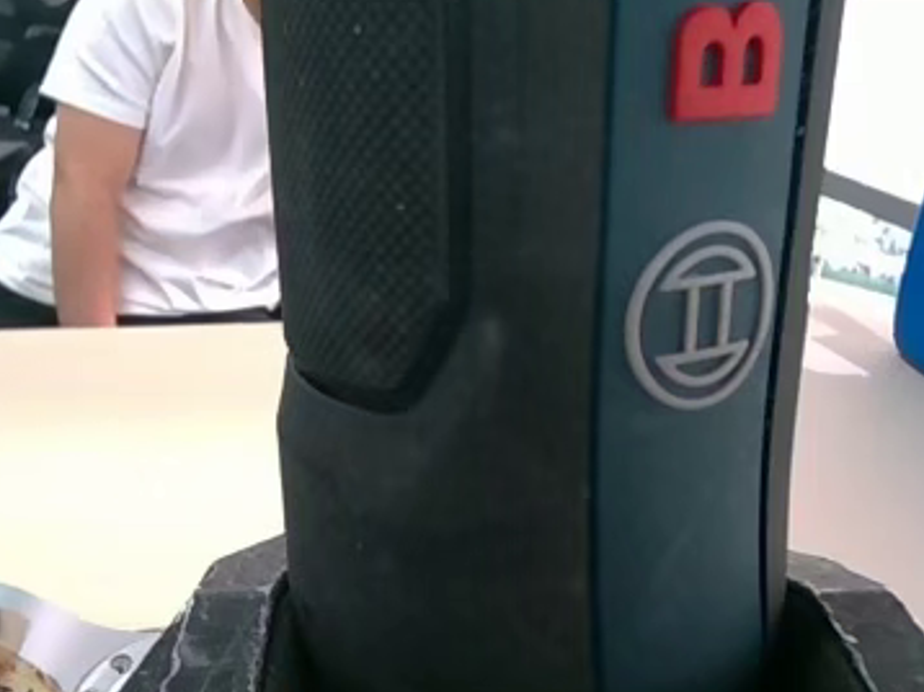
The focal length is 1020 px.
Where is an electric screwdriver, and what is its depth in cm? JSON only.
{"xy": [548, 50], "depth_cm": 5.4}
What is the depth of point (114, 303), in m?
1.165
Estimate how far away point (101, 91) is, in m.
1.080
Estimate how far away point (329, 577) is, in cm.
7.0
